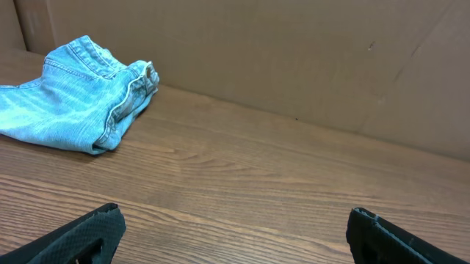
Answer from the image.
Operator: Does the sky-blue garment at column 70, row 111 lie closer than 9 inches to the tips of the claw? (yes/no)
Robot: no
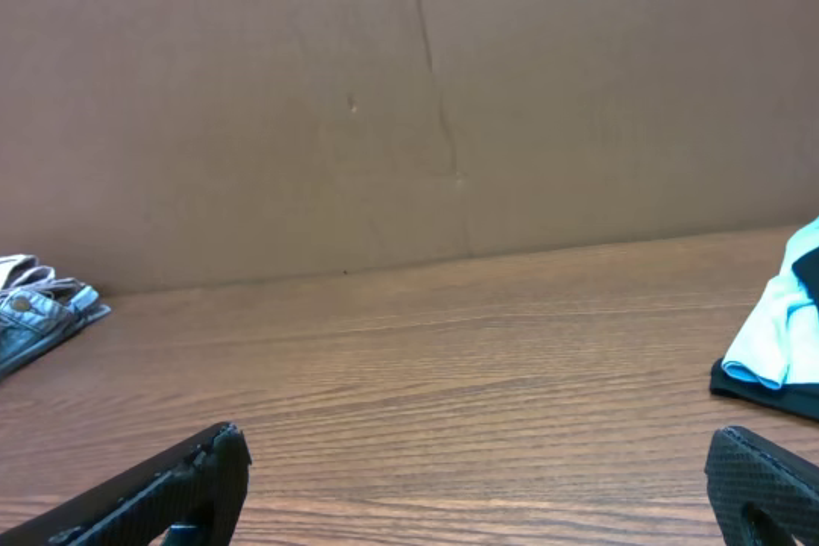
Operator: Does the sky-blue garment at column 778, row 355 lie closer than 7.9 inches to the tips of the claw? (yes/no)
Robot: no
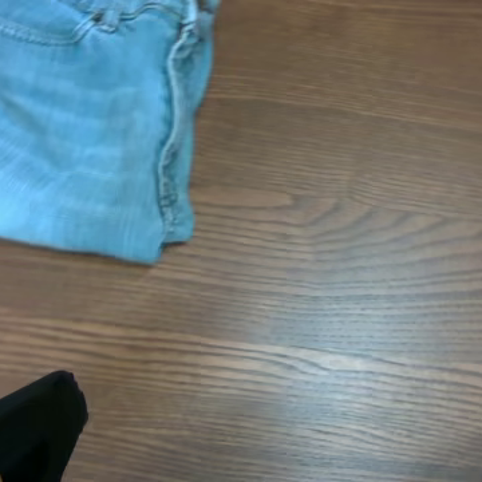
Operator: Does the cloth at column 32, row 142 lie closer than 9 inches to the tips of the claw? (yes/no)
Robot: no
